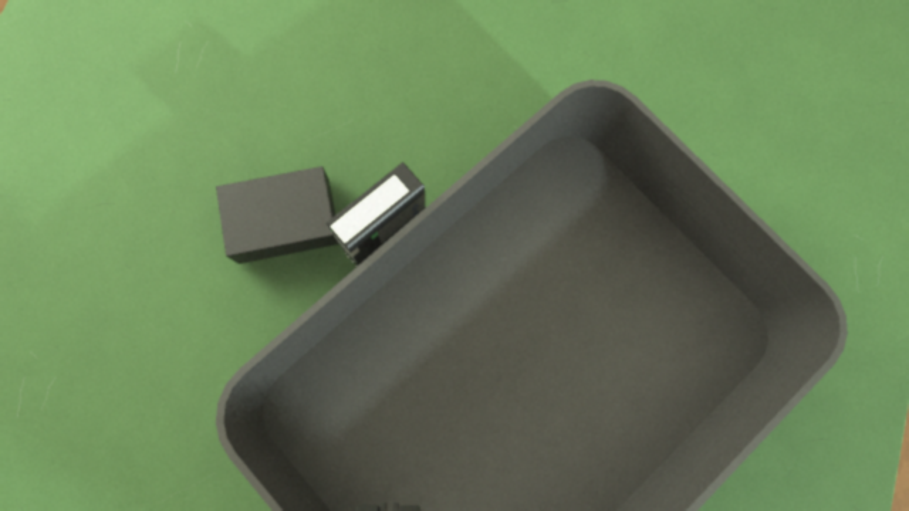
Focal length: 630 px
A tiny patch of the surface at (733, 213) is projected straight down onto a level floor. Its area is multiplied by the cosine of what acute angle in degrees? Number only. 89
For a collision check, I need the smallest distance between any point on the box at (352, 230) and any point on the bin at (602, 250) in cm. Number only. 0.8
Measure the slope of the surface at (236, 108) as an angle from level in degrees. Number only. 0
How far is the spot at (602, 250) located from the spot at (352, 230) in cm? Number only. 16.9
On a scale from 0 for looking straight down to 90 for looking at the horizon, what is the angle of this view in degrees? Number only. 12
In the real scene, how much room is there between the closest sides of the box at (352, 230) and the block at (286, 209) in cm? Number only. 0.8
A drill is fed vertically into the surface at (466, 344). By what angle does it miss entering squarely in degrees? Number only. 0
